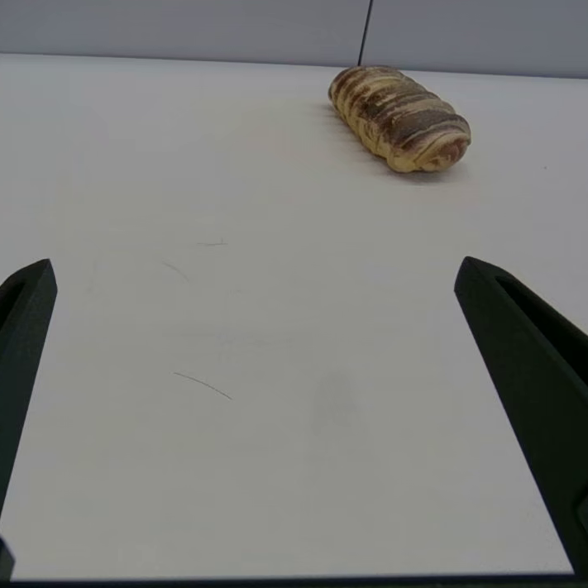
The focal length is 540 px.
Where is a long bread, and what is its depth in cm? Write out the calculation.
Location: (399, 119)
Edge pixels: (370, 152), (422, 87)
Size in pixels = sqrt((422 - 370)**2 + (152 - 87)**2) = 83 px
True size ~ 6.6 cm
Depth = focal length * true size / size in pixels = 540 * 6.6 / 83 = 42.9 cm
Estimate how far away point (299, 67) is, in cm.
58.0
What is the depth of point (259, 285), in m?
0.305
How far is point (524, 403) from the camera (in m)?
0.098
